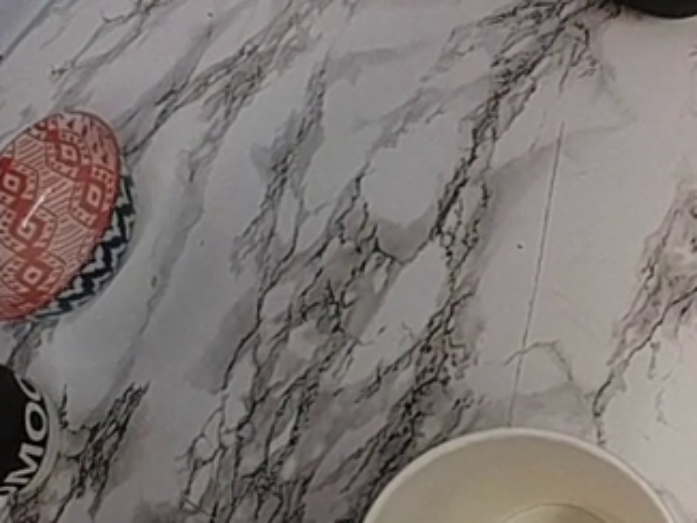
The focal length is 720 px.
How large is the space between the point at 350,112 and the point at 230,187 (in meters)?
0.074

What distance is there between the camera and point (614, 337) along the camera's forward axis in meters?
0.282

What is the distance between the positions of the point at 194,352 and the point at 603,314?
195 mm

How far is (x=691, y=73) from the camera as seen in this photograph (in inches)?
12.41

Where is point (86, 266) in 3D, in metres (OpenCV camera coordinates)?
(-0.125, 0.001, 0.331)

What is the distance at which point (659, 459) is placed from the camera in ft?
0.841

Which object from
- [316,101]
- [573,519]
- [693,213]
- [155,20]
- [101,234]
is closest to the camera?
[573,519]

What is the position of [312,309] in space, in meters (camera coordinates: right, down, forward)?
(-0.017, 0.022, 0.338)

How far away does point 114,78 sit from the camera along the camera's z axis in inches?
18.04

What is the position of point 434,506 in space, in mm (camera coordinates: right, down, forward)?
(24, 72, 204)

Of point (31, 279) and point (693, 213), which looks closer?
point (693, 213)

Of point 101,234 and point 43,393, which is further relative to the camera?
point 43,393

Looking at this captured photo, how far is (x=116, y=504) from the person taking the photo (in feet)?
1.106

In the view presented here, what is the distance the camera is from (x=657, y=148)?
307mm

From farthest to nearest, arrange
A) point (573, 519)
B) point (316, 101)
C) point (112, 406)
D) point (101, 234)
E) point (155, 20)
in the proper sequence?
1. point (155, 20)
2. point (316, 101)
3. point (112, 406)
4. point (101, 234)
5. point (573, 519)

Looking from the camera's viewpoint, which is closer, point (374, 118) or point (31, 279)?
point (374, 118)

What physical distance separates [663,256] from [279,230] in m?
0.183

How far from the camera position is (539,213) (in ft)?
1.034

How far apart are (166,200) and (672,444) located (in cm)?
28.8

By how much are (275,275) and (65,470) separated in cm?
15.5

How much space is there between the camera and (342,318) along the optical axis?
0.330 m

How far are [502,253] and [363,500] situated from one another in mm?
123

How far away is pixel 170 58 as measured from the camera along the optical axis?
44.4 centimetres
